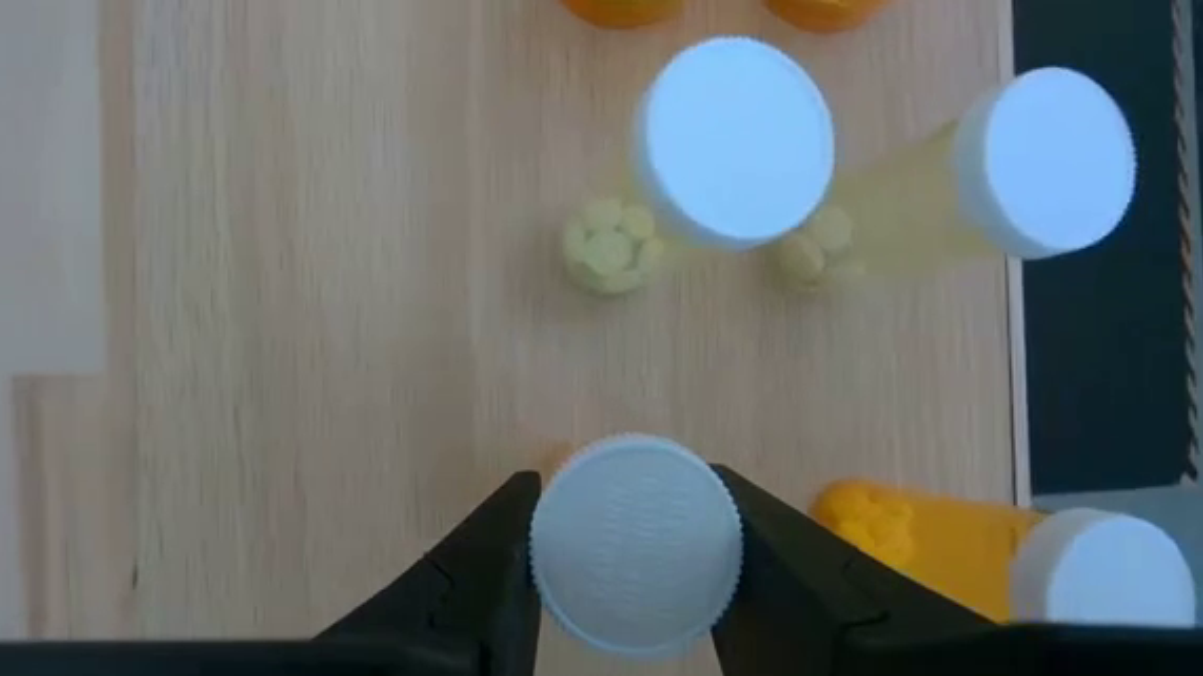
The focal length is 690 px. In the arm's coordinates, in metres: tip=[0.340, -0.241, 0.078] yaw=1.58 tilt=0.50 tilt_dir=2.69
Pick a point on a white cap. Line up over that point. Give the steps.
White cap: at (637, 542)
Going straight down, the gripper lands at: (612, 499)
Offset right in the image ≈ -0.006 m, ignoring height (the point only appears right of the landing spot because of the viewpoint)
Offset up in the image ≈ -0.003 m
Image right, in the arm's axes = (cos(yaw), sin(yaw)) = (cos(1.58), sin(1.58)) = (-0.009, 1.000)
Image up, in the arm's axes = (-sin(yaw), cos(yaw)) = (-1.000, -0.009)
Move = offset right × image right + offset up × image up = -0.006 × (-0.009, 1.000) + (-0.003) × (-1.000, -0.009) = (0.003, -0.006) m
New position = tip + move = (0.340, -0.241) + (0.003, -0.006) = (0.343, -0.247) m
Distance to move = √(0.003² + (-0.006)²) = 0.007 m
Lined up before moving (within 0.02 m)? 0.007 < 0.02, so yes
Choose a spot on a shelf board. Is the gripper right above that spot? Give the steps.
Shelf board: at (285, 316)
Going straight down, the gripper lands at: (612, 499)
Offset right in the image ≈ -0.055 m
Offset up in the image ≈ 0.034 m
Image right, in the arm's axes = (cos(yaw), sin(yaw)) = (cos(1.58), sin(1.58)) = (-0.009, 1.000)
Image up, in the arm's axes = (-sin(yaw), cos(yaw)) = (-1.000, -0.009)
Move = offset right × image right + offset up × image up = -0.055 × (-0.009, 1.000) + 0.034 × (-1.000, -0.009) = (-0.034, -0.055) m
New position = tip + move = (0.340, -0.241) + (-0.034, -0.055) = (0.306, -0.296) m
Distance to move = √((-0.034)² + (-0.055)²) = 0.065 m
Lined up (within 0.02 m)? 0.065 ≥ 0.02, so no
